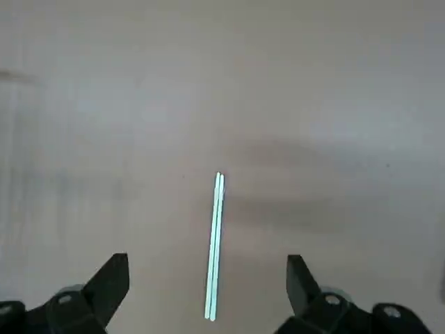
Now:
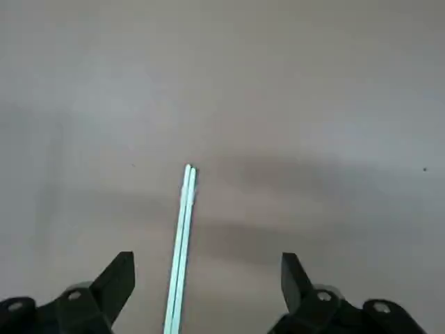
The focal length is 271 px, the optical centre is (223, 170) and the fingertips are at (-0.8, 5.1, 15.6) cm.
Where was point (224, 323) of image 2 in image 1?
[251, 279]
